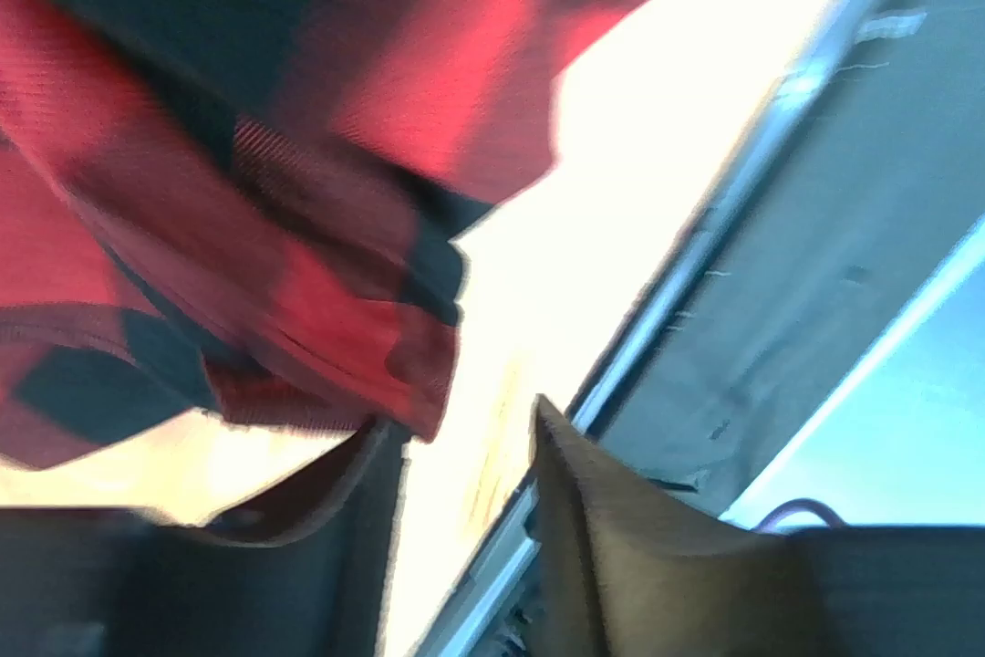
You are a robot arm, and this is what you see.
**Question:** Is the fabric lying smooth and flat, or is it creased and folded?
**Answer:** Creased and folded

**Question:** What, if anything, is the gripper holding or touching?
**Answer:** The gripper's left finger appears to be touching the corner of a red and black checked cloth.

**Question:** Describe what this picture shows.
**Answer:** A close-up view of two dark gripper fingers at the corner of a rumpled red and black checked cloth on a pale surface, with a metallic edge and a dark grey strip running diagonally on the right.

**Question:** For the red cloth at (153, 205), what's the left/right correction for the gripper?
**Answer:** Something like 6.5 cm to the left.

